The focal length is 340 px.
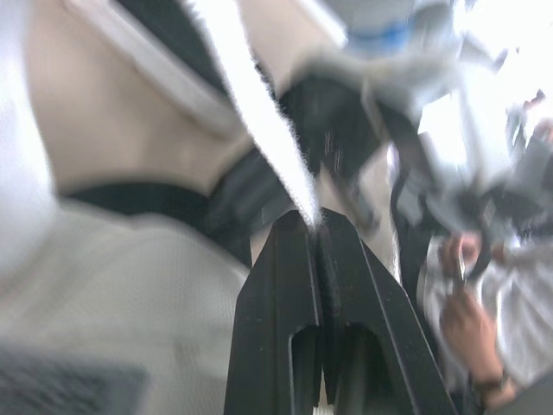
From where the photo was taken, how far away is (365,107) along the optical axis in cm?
14.6

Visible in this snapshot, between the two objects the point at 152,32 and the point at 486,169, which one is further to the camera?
the point at 152,32

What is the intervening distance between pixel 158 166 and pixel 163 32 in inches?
3.22

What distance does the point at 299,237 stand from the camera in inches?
2.89

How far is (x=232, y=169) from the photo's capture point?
6.28 inches

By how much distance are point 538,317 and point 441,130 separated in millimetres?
952

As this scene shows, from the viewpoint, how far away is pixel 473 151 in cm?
10.9

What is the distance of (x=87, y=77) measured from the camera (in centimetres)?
19.3

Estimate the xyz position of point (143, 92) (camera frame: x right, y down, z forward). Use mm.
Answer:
(-84, -71, 213)

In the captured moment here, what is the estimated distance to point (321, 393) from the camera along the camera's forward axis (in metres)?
0.066

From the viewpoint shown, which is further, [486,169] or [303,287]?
[486,169]

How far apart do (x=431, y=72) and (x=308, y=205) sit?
6.7 cm

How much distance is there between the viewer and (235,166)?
0.160 meters

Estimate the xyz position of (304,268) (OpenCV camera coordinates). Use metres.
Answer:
(0.005, 0.012, 0.066)

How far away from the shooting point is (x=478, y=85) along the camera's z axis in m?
0.102

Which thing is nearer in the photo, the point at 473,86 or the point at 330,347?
the point at 330,347

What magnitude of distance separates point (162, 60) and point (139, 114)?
35mm
